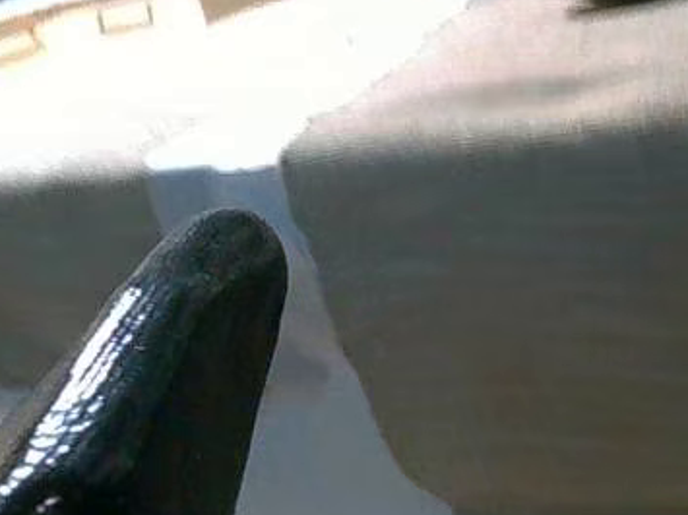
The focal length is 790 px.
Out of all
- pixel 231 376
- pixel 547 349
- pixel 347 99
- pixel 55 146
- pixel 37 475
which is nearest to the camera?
pixel 37 475

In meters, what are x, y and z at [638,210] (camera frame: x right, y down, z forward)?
(0.071, -0.011, 0.183)

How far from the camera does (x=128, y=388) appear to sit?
0.07 meters

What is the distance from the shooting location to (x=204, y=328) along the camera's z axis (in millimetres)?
76

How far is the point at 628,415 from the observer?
0.22 meters

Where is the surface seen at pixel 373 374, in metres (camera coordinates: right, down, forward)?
(0.010, 0.037, 0.250)

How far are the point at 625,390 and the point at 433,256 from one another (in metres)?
0.07

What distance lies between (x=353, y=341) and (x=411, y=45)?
0.14m

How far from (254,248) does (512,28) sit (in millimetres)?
234

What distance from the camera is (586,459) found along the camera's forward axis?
0.782 ft

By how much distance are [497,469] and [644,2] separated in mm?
177

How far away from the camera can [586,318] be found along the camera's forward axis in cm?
20.6

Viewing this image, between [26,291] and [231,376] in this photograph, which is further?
[26,291]

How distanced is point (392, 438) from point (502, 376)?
5.3 cm

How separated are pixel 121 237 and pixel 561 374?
0.487 feet

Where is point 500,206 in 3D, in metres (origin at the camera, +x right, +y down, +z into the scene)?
(0.041, -0.013, 0.199)

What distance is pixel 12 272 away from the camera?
304mm

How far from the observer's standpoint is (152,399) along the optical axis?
0.217 feet

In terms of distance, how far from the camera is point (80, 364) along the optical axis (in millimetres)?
70

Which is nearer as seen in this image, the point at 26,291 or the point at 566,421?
the point at 566,421

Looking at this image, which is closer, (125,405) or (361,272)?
(125,405)

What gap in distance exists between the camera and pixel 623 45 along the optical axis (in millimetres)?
232

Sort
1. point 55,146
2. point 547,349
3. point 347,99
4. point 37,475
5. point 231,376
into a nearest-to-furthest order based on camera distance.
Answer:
point 37,475, point 231,376, point 547,349, point 347,99, point 55,146
